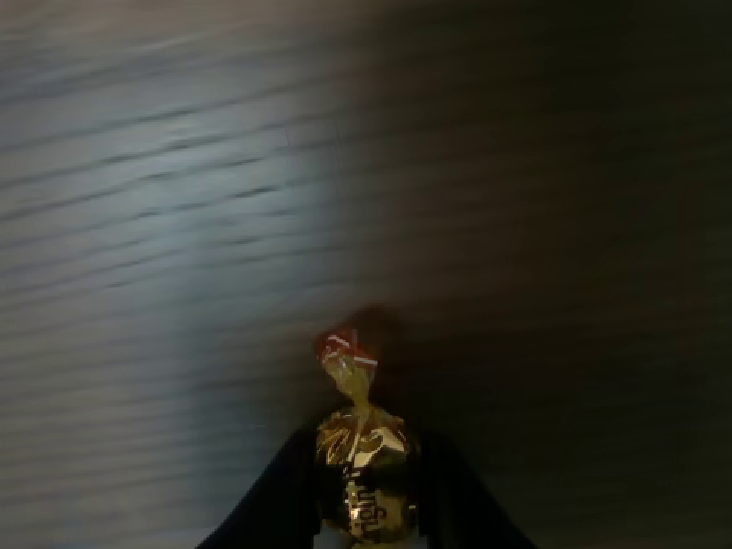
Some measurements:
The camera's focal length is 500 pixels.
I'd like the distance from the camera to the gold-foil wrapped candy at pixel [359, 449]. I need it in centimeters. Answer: 8.3
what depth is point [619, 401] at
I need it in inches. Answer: 3.8
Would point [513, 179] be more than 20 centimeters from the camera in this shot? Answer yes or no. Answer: No
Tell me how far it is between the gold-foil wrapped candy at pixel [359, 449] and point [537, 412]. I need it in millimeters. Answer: 38
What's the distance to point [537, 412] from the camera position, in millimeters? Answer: 98
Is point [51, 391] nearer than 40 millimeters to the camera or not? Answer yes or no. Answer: No
